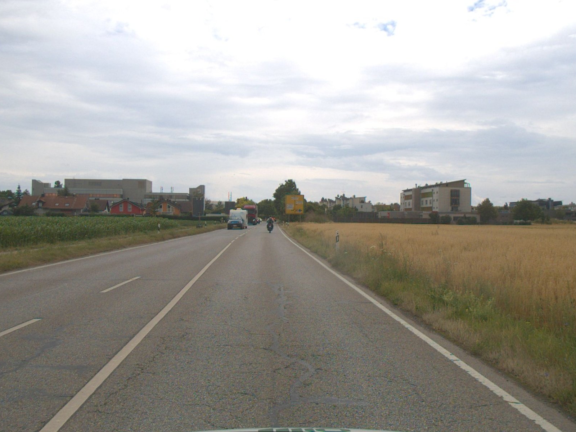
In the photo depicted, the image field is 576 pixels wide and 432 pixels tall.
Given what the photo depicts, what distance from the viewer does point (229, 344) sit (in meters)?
7.06

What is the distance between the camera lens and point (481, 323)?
26.3ft

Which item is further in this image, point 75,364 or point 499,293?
point 499,293

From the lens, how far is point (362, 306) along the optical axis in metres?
10.5

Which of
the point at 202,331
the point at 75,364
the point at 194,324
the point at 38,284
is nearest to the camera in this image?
the point at 75,364

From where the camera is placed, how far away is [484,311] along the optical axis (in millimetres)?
8567

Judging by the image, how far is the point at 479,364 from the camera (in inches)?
250

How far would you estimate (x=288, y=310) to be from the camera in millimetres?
9818

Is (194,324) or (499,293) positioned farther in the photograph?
(499,293)

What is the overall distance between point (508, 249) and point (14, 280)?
12061 mm

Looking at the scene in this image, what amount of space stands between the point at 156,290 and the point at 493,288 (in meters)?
6.51

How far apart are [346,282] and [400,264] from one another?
4.83 feet

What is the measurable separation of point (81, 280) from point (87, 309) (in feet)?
15.6

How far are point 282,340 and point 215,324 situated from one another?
1.40 m

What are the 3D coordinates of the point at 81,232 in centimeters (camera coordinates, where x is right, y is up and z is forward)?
(-1487, -113, 4147)

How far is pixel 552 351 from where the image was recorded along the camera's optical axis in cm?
610

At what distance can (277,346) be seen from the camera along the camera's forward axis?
6.92m

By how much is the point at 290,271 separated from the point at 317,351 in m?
10.3

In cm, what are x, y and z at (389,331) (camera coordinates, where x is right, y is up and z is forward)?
(141, -153, 813)

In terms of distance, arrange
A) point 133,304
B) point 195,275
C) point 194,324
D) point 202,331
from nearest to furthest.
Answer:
point 202,331 < point 194,324 < point 133,304 < point 195,275

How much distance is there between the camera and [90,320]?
8405 mm

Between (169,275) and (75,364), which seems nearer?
(75,364)

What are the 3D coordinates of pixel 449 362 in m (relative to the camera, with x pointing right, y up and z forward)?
(1.78, -1.54, 6.47)
